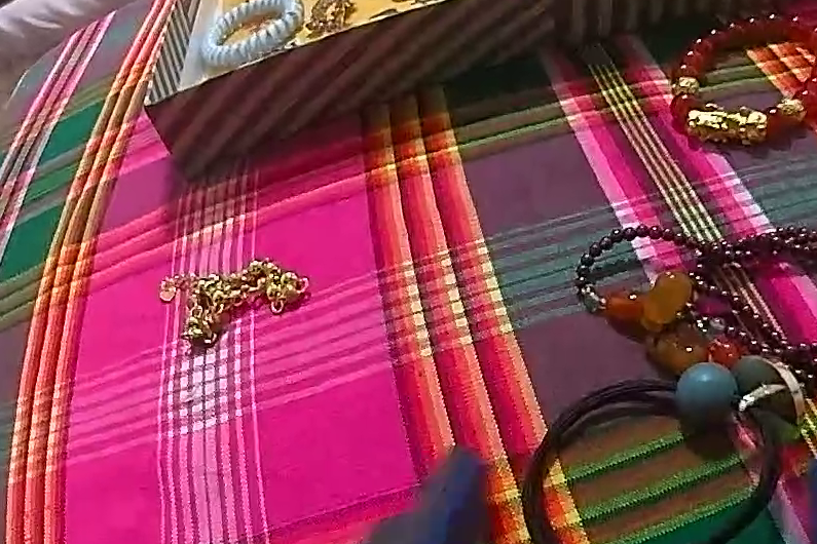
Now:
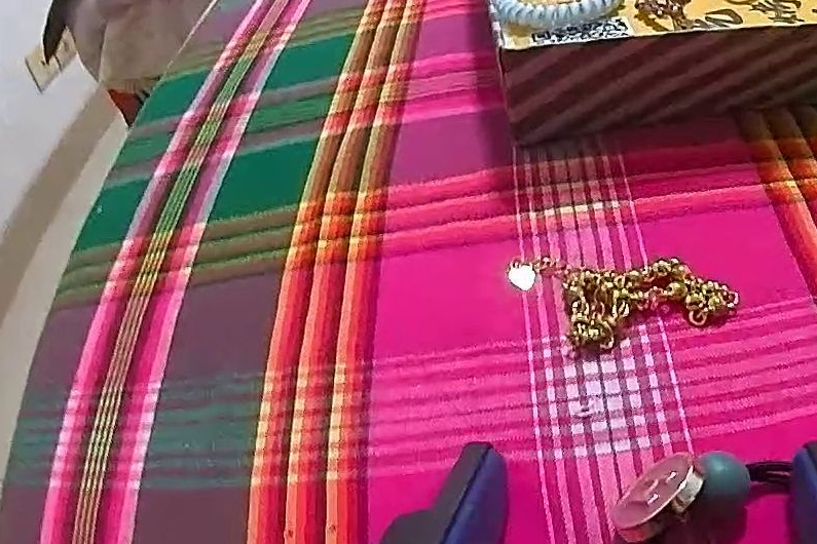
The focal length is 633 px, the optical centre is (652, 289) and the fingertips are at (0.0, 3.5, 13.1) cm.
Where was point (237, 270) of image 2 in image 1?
[7, 322]
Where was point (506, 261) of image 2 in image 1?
[159, 282]
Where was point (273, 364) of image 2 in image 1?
[22, 392]
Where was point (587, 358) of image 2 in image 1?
[197, 353]
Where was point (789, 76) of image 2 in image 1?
[398, 64]
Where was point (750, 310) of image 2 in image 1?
[322, 292]
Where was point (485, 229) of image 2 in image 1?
[152, 257]
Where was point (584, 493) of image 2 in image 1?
[182, 462]
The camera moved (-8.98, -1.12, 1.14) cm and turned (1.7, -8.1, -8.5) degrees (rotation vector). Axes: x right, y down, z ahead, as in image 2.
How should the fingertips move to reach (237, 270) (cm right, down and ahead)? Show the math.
Same point in image 1: (7, 322)
Lens distortion: too large to triangulate
Depth ~ 15.7 cm
Right of the camera ~ -12.2 cm
Down from the camera ~ -0.6 cm
From the fingertips = (right, down, depth) - fingertips = (-12.2, -0.6, 15.7) - (0.0, 3.5, 13.1) = (-12.2, -4.1, 2.6) cm
If I closed now, would that point be between the fingertips? no
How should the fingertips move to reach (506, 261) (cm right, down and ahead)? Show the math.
Same point in image 1: (159, 282)
Lens distortion: too large to triangulate
Depth ~ 16.1 cm
Right of the camera = (x - centre x) * depth / focal length = (506 - 652) * 16.1 / 633 = -3.7 cm
Down from the camera = (y - centre y) * depth / focal length = (261 - 289) * 16.1 / 633 = -0.7 cm
From the fingertips = (right, down, depth) - fingertips = (-3.7, -0.7, 16.1) - (0.0, 3.5, 13.1) = (-3.7, -4.2, 3.0) cm
If I closed now, would that point be between the fingertips? no
